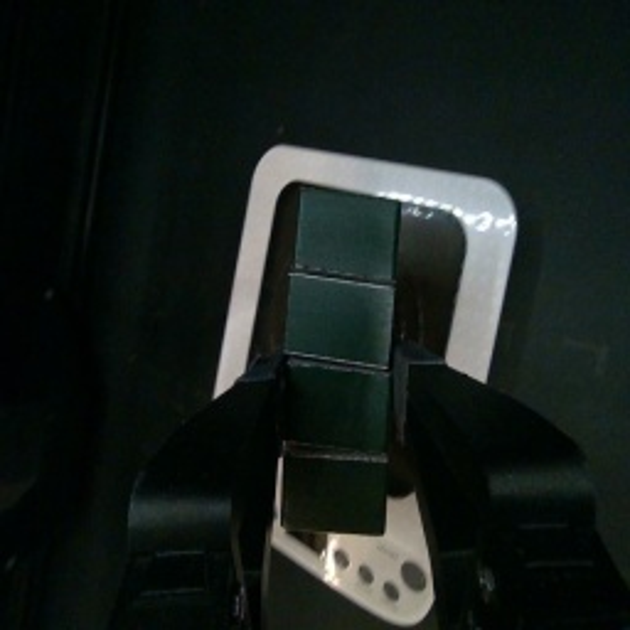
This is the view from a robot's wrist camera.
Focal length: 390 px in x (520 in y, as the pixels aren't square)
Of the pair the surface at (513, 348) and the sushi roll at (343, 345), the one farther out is the surface at (513, 348).
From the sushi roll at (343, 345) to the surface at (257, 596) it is 0.061 meters.
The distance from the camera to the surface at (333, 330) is 0.130 meters.
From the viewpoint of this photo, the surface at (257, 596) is 0.100 meters away.
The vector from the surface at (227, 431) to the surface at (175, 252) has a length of 0.256 meters.
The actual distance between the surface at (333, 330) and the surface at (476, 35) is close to 0.176 meters.
